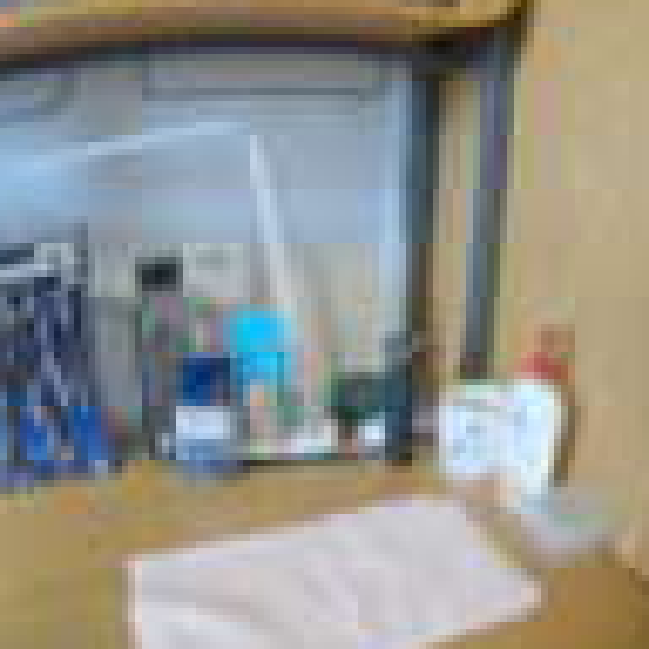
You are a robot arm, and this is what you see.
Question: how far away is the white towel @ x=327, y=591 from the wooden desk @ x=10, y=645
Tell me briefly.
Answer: Around 303 millimeters.

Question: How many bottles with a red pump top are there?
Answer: There is one bottle with a red pump top.

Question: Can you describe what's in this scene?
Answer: It's a blurry view of a wooden desk with a folded pale cloth at the front. Along the back are a clear bottle with a dark cap, some small blue boxes, a dark cylinder, a white mug and a white pump bottle. A shelf on a dark metal frame runs above them, and a thin white arm that looks like a lamp reaches across.

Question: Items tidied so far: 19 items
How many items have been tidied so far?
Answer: So far, 19 items have been tidied.

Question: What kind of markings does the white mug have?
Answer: The white mug has some dark markings on its side, but they're too blurry to make out.

